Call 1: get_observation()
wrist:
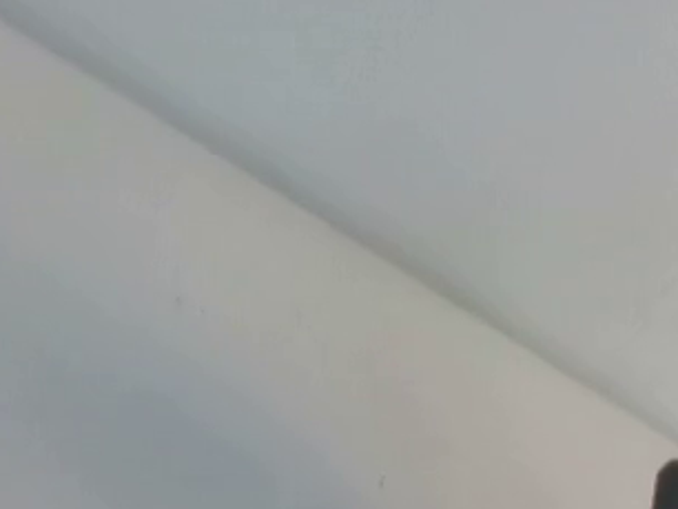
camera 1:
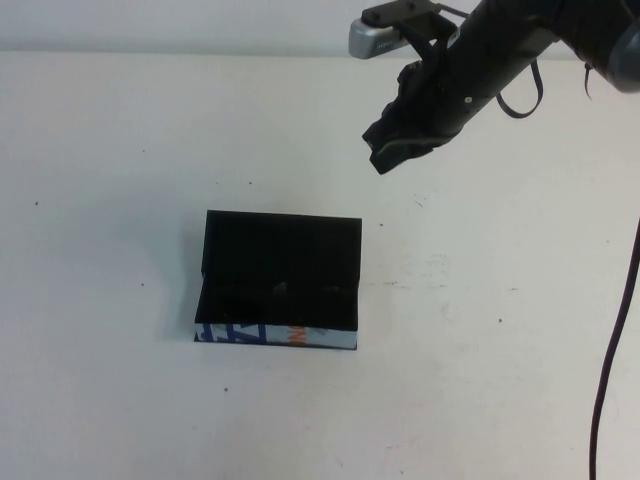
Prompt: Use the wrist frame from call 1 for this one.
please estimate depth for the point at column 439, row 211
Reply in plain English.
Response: The estimated depth of the point at column 439, row 211 from the camera is 78.7 cm.

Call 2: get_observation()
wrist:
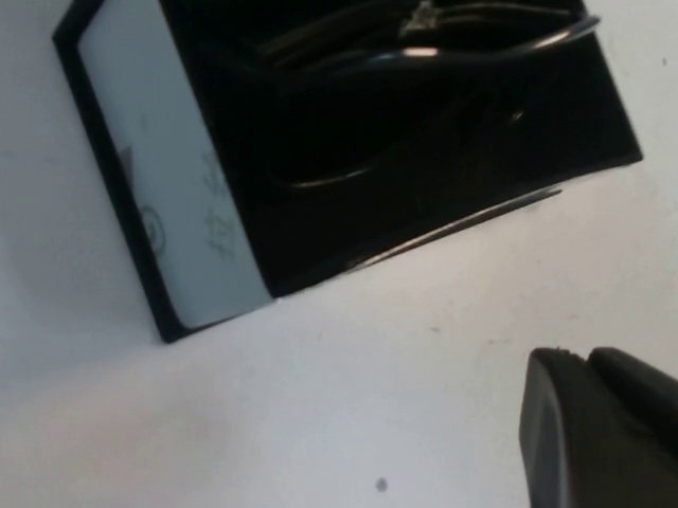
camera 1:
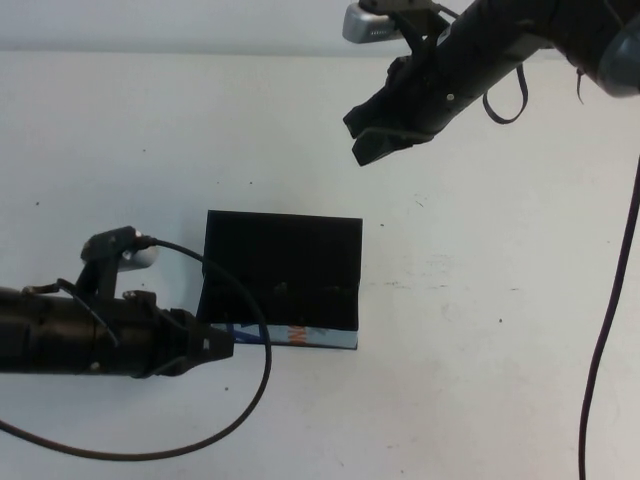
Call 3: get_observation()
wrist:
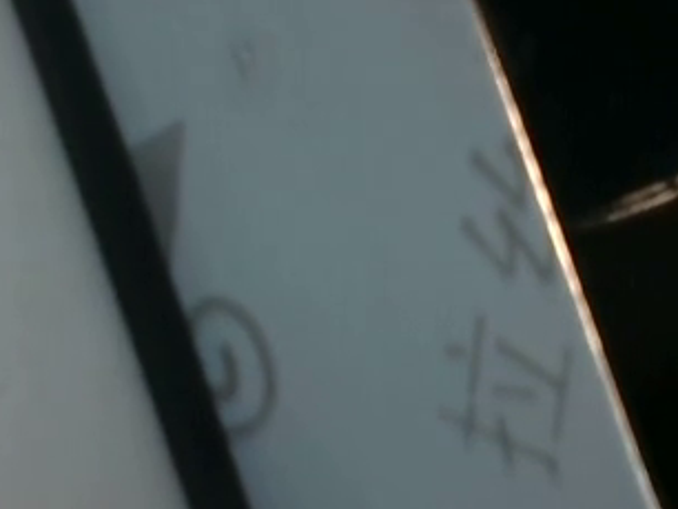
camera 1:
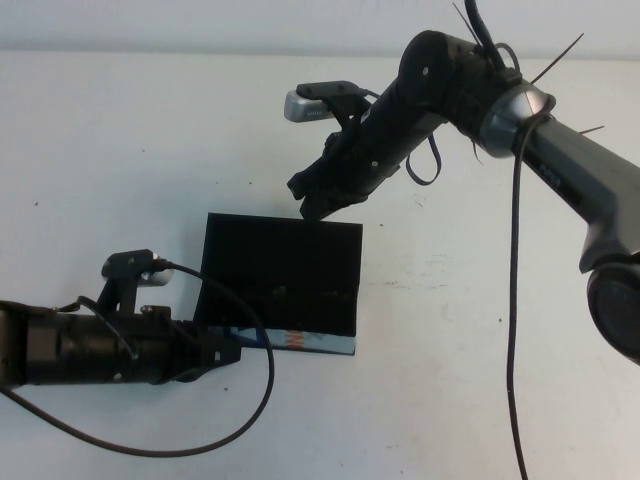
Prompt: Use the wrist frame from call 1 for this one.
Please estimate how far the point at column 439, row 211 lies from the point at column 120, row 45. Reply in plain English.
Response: From the point at column 439, row 211 to the point at column 120, row 45 it is 20.7 cm.

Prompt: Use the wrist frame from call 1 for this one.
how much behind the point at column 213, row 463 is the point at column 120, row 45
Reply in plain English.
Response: Seen from the camera, the point at column 120, row 45 lies further off than the point at column 213, row 463 by about 26.2 cm.

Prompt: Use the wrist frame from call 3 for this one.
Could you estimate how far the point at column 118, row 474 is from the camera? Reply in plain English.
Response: The picture puts the point at column 118, row 474 at a depth of 8.5 cm.

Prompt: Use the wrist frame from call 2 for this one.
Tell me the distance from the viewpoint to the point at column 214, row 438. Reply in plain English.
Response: From the look of it, the point at column 214, row 438 is 12.1 cm from the camera.

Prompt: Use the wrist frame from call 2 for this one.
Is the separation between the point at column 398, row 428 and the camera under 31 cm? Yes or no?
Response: yes

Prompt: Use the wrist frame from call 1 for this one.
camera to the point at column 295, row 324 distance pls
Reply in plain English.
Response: The depth of the point at column 295, row 324 is 61.9 cm.

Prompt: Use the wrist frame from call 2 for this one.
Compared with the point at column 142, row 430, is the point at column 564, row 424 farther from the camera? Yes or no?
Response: no

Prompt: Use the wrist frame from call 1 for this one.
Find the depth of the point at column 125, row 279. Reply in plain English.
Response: The depth at the point at column 125, row 279 is 55.8 cm.

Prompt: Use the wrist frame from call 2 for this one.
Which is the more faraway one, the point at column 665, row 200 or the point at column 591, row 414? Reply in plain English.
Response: Comparing the point at column 665, row 200 with the point at column 591, row 414, the object at greater depth is the point at column 665, row 200.

